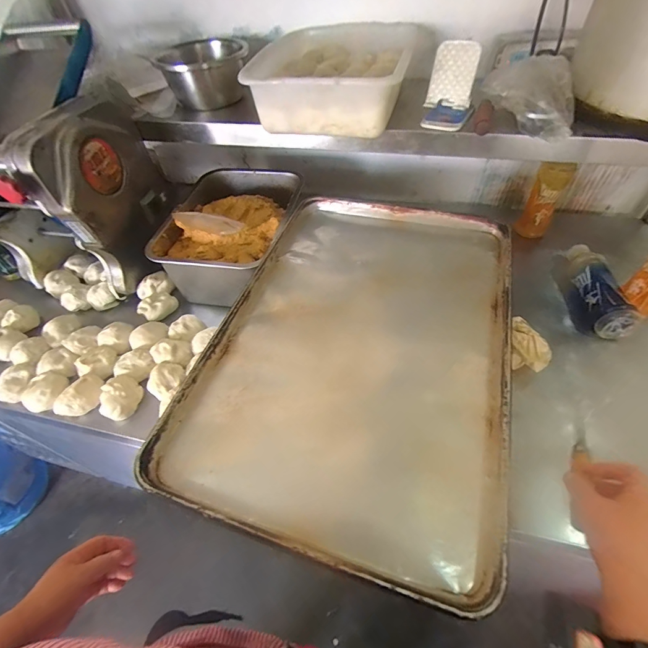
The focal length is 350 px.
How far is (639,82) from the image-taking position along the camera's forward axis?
48.9cm

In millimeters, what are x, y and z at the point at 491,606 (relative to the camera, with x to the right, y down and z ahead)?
(145, 246, 306)

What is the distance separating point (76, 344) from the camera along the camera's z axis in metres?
0.693

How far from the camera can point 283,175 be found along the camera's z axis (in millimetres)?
858

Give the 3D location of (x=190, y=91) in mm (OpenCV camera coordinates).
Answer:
(-274, -477, 724)

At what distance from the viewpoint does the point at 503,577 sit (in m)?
0.316

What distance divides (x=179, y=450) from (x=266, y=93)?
552 millimetres

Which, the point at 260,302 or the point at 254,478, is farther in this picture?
the point at 260,302

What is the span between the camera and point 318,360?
50.7 cm

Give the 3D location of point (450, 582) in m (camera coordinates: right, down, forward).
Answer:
(0.122, 0.249, 0.339)

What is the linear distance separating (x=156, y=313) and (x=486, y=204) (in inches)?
35.53

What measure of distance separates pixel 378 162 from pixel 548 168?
415 millimetres

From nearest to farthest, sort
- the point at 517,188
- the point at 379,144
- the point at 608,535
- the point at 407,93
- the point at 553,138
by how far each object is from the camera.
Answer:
the point at 608,535 < the point at 553,138 < the point at 379,144 < the point at 407,93 < the point at 517,188

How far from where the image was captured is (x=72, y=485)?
1285 mm

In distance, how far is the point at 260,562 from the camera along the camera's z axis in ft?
3.824

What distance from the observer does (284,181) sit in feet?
2.872

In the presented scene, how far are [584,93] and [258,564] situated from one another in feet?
4.752

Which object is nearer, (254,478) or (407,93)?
(254,478)

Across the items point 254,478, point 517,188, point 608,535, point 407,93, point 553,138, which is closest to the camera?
point 608,535

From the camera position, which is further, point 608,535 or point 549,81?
point 549,81

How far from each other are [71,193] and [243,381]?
0.458 m

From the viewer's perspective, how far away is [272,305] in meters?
0.578

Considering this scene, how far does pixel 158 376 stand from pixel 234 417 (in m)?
0.246
